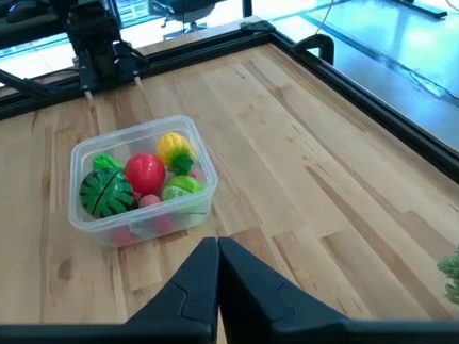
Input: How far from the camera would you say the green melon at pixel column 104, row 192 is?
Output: 15.1 in
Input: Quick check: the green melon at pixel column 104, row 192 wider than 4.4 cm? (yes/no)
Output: yes
